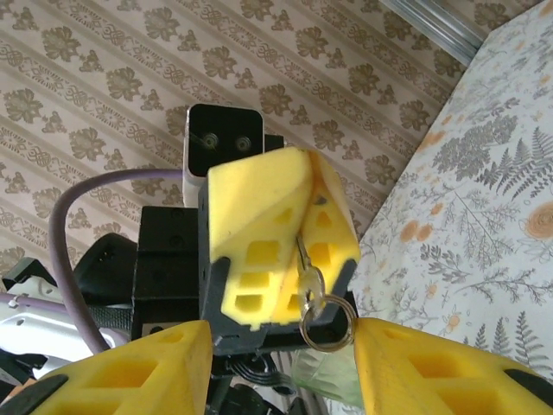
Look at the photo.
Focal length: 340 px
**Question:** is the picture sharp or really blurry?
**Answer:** fairly sharp, a bit grainy

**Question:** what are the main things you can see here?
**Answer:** yellow gripper fingers, a key on a ring, a camera, a purple cable, patterned surfaces

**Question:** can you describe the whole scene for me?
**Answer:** a robot gripper with yellow fingers is holding a small key on a metal ring, with another pair of yellow fingers close to the camera. a purple cable curves along the left beside some black and white robot parts. behind it all there's beige floral wallpaper, and a pale surface with a leaf print on the right.

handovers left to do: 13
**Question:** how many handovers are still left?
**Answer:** there are 13 handovers left to do.

**Question:** Distance between end-effector fingertips and the small silver key at pixel (302, 260)? Answer in a sentence.
**Answer:** It's 0.9 inches.

